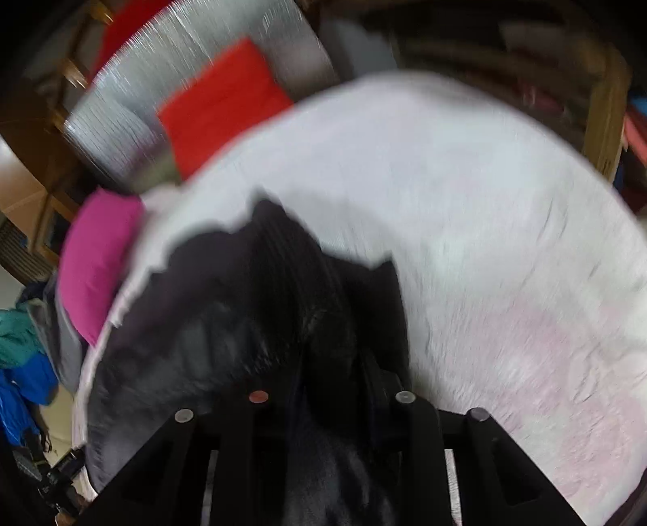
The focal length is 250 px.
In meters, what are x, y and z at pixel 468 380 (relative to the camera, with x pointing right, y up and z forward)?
(0.078, -0.053, 0.115)

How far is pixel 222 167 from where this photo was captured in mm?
433

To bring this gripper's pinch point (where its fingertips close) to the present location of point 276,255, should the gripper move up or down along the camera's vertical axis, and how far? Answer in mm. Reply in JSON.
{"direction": "up", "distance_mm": 55}

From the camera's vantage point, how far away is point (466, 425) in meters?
0.062

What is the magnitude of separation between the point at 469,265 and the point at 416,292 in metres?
0.041

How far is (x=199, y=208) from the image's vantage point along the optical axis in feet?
1.242

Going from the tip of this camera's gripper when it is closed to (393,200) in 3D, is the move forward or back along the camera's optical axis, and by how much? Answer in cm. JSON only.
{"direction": "forward", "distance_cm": 6.8}

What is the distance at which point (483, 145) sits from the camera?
184mm

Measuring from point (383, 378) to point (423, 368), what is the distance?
0.181 feet

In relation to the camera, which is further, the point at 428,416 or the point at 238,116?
the point at 238,116

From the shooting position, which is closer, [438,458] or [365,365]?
[438,458]

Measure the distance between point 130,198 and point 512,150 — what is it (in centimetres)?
67.1

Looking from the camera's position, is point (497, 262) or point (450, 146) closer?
point (497, 262)

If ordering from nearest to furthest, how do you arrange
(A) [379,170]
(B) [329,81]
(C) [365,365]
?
(C) [365,365]
(A) [379,170]
(B) [329,81]

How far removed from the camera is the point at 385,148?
235mm

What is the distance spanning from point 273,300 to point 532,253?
172mm

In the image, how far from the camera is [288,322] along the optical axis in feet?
0.423

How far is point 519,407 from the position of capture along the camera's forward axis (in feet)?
0.306

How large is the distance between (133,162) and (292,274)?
3.462 feet

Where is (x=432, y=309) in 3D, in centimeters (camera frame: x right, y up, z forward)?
(6.4, -1.5, 14.3)

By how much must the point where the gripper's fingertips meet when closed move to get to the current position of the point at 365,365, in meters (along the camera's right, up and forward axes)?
(0.014, 0.005, -0.034)

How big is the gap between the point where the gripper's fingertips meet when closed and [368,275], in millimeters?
51

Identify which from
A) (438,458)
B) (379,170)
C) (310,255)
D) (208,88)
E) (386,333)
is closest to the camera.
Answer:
(438,458)

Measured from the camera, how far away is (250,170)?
35.1cm

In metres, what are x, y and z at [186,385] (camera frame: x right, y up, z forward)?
(-0.099, -0.070, 0.144)

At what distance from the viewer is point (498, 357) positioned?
112mm

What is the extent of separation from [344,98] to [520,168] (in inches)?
13.87
